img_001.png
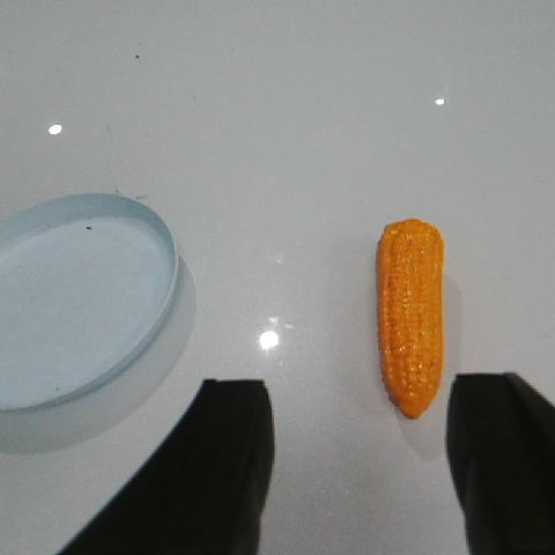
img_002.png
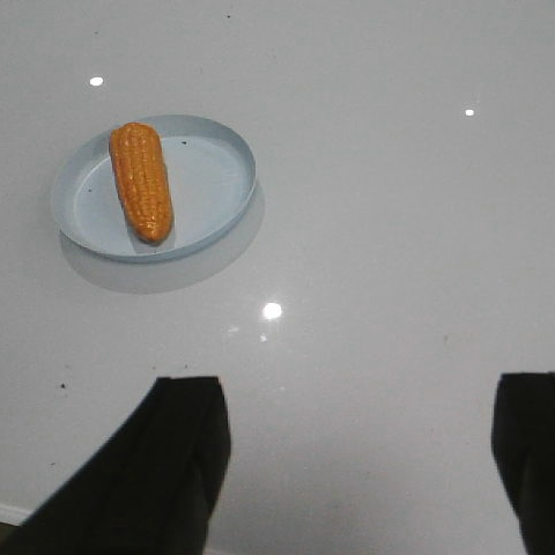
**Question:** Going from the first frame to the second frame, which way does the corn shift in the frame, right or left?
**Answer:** Left.

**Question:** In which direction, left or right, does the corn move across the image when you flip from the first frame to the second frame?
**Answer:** Left.

